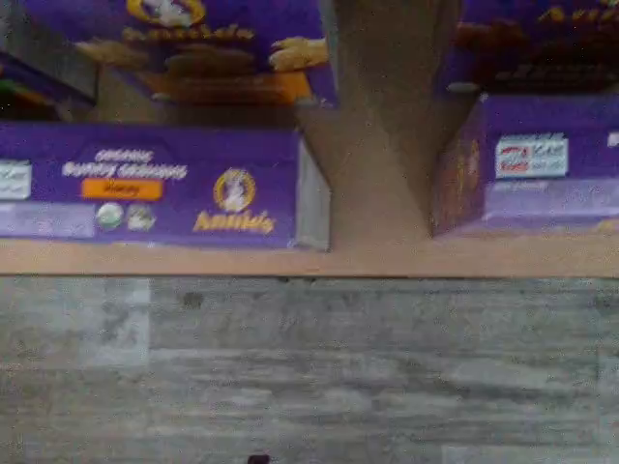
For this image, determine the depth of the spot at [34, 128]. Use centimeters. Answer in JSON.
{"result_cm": 24.0}
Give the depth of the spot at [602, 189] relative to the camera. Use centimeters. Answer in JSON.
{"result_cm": 21.6}
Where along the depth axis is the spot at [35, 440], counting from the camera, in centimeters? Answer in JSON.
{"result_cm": 51.4}
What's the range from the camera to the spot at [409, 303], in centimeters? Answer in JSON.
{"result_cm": 48.9}
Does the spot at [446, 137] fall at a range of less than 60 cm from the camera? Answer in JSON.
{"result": true}
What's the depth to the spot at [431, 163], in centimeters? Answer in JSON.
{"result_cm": 42.2}
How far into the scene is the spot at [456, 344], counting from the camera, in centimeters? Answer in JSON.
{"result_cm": 48.4}
